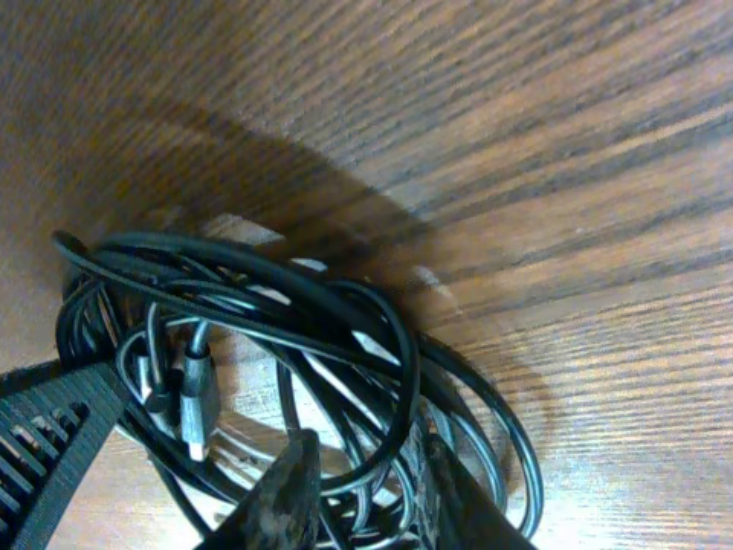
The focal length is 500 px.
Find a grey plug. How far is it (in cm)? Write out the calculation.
Position in the image: (199, 388)
Endpoints: (180, 404), (219, 404)
Span in pixels = 219 - 180 = 39 px
Real span ≈ 1.2 cm
Depth = focal length * real span / span in pixels = 500 * 1.2 / 39 = 15.4 cm
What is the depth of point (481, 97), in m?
0.077
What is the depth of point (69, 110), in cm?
11.7
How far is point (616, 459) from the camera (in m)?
0.106
